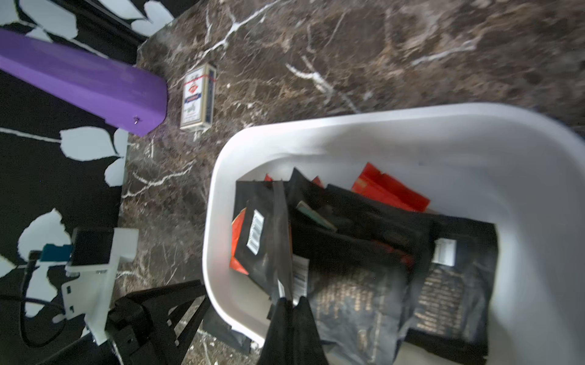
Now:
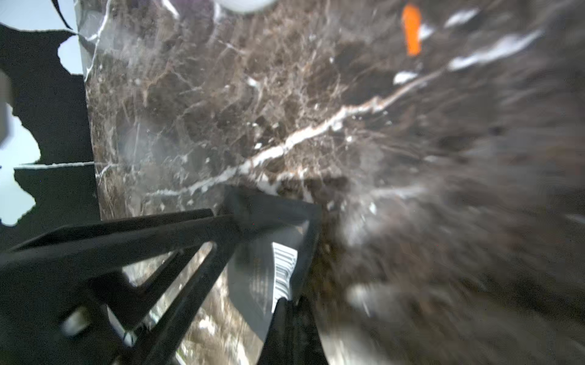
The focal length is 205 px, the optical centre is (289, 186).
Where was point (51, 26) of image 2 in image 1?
[107, 156]
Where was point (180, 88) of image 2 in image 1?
hidden
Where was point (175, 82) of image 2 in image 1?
hidden
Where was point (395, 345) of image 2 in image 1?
out of view
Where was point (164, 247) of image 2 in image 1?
moved
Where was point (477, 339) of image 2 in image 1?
out of view
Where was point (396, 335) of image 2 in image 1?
out of view
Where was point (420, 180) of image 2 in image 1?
out of view
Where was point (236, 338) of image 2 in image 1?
out of view
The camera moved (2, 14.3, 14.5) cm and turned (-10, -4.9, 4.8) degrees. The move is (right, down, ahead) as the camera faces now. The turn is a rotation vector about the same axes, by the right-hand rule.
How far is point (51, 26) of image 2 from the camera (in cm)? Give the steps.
In image 1: (107, 156)
Lens distortion: small, but non-square pixels can throw off triangulation
Depth by eye ≈ 35.8 cm
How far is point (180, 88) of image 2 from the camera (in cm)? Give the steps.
In image 1: hidden, so can't triangulate
Depth by eye ≈ 16.6 cm
